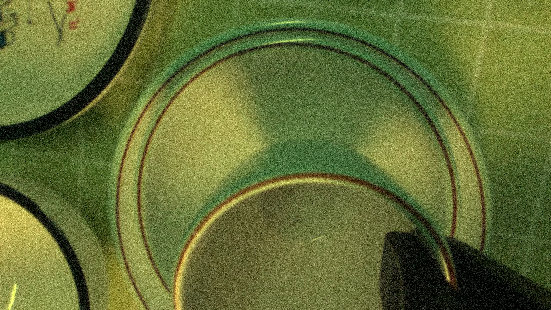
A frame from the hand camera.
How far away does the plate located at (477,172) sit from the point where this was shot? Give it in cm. Approximately 16.8 centimeters
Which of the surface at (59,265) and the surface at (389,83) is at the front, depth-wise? The surface at (389,83)
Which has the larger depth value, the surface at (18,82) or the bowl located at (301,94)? The surface at (18,82)
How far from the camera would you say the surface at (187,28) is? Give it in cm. Approximately 19.6 centimeters
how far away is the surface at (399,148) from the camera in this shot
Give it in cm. Approximately 17.7 centimeters
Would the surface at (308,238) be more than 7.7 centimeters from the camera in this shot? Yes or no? Yes
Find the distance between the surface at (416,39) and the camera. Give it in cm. Approximately 18.0 centimeters
